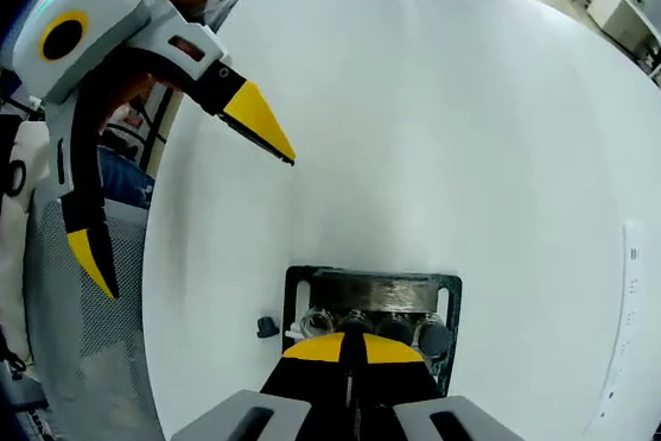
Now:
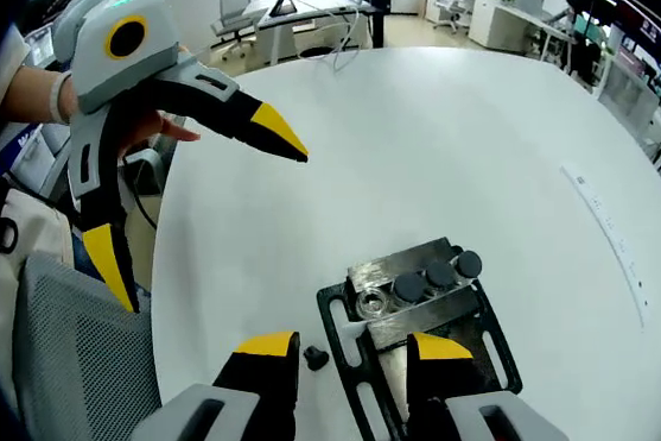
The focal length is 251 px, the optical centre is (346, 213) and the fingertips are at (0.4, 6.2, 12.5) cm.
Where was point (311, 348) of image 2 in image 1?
[266, 319]
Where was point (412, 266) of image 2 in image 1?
[376, 306]
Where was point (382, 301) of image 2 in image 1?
[329, 329]
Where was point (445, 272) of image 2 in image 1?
[403, 336]
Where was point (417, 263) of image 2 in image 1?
[384, 304]
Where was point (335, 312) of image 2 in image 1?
[300, 293]
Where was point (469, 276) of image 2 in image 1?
[427, 353]
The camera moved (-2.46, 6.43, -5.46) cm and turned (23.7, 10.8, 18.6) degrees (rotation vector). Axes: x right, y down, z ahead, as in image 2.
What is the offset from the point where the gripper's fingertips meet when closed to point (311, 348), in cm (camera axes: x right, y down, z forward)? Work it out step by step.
In image 1: (266, 319)
Lens distortion: large, but it has little effect on this depth
Corrected for the turn = (266, 319) rotated by (-23.7, -10.8, -18.6) degrees = (247, 541)
Shift in y = 541 - 348 = 193 px
Pixels from centre = 541 - 213 = 328 px
Depth = (focal length * move down - pixels from centre * move ahead) / shift = (251 * 6.43 - 328 * (-5.46)) / 193 = (1613.93 - (-1790.88)) / 193 = 3404.81 / 193 = 17.6 cm
Right of the camera: about -2.7 cm
Down from the camera: about 10.6 cm
From the fingertips = (right, down, depth) - fingertips = (-2.7, 10.6, 17.6) - (0.4, 6.2, 12.5) = (-3.1, 4.4, 5.1) cm
Would closing now pinch that exact spot? no
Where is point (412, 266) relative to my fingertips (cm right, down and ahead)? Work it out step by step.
In image 1: (376, 306)
Lens distortion: small
Corrected for the turn = (376, 306) rotated by (-23.7, -10.8, -18.6) degrees = (386, 438)
Shift in y = 438 - 266 = 172 px
Pixels from centre = 438 - 213 = 225 px
Depth = (focal length * move down - pixels from centre * move ahead) / shift = (251 * 6.43 - 225 * (-5.46)) / 172 = (1613.93 - (-1228.5)) / 172 = 2842.43 / 172 = 16.5 cm
Right of the camera: about 4.5 cm
Down from the camera: about 3.6 cm
From the fingertips = (right, down, depth) - fingertips = (4.5, 3.6, 16.5) - (0.4, 6.2, 12.5) = (4.1, -2.6, 4.0) cm
Would closing now pinch that exact spot? no
